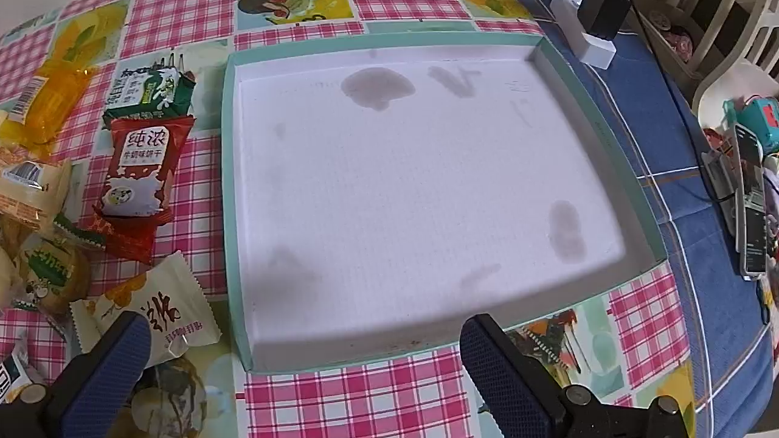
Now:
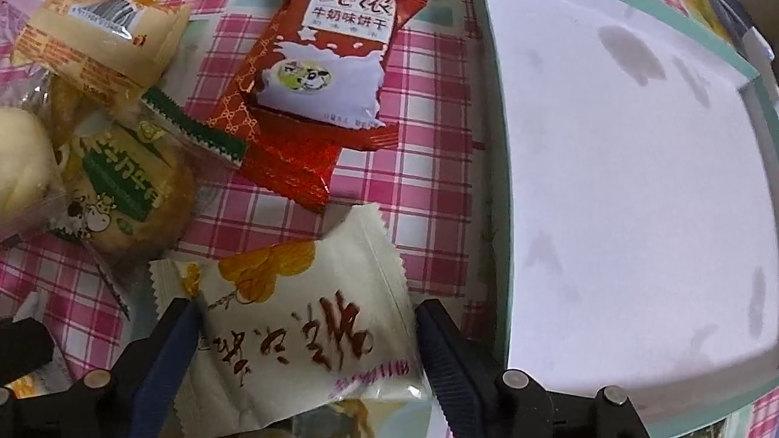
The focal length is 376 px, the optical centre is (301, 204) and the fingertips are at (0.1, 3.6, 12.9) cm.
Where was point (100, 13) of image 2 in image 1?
[20, 174]
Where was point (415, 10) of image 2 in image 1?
[187, 131]
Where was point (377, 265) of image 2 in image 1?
[179, 279]
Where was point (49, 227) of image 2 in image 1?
[16, 304]
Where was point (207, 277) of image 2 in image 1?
[99, 302]
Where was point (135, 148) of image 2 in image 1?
[53, 250]
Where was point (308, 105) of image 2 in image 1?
[124, 210]
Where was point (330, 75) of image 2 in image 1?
[131, 191]
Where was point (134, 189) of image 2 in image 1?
[57, 271]
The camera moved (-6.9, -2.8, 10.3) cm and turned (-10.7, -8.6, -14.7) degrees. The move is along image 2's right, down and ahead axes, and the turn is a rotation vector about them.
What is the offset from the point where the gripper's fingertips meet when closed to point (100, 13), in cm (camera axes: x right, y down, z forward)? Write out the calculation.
In image 1: (20, 174)
Lens distortion: too large to triangulate
Depth by eye ≈ 13.3 cm
Right of the camera ≈ -8.9 cm
Down from the camera ≈ -8.5 cm
From the fingertips = (right, down, depth) - fingertips = (-8.9, -8.5, 13.3) - (0.1, 3.6, 12.9) = (-9.0, -12.1, 0.4) cm
Is that point where the fingertips would close? no
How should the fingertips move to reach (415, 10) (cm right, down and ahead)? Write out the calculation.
In image 1: (187, 131)
Lens distortion: too large to triangulate
Depth by eye ≈ 13.5 cm
Right of the camera ≈ 4.7 cm
Down from the camera ≈ -8.0 cm
From the fingertips = (right, down, depth) - fingertips = (4.7, -8.0, 13.5) - (0.1, 3.6, 12.9) = (4.6, -11.6, 0.6) cm
Is that point where the fingertips would close? no
